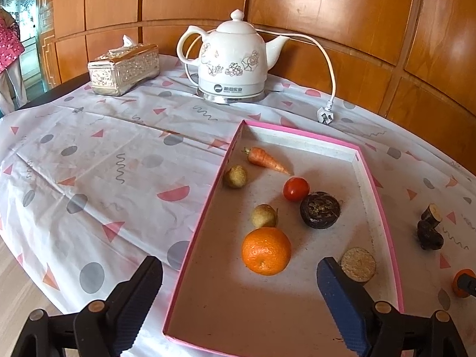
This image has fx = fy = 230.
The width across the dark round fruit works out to 40 mm.
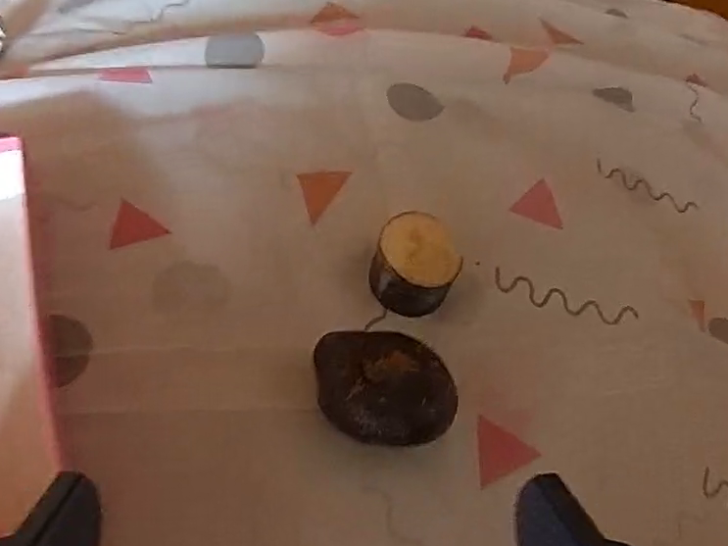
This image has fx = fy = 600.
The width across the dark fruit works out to 45 mm.
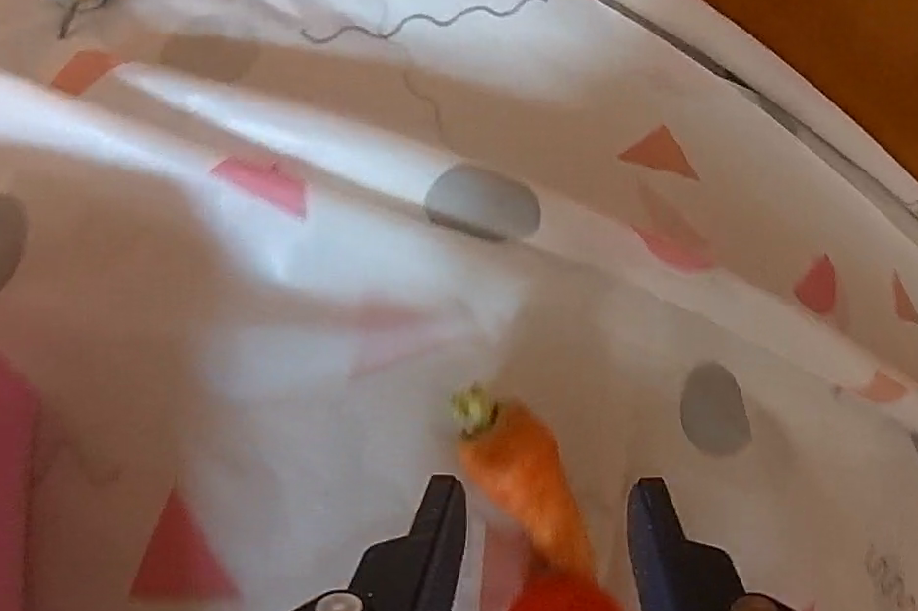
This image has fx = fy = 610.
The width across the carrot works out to 20 mm.
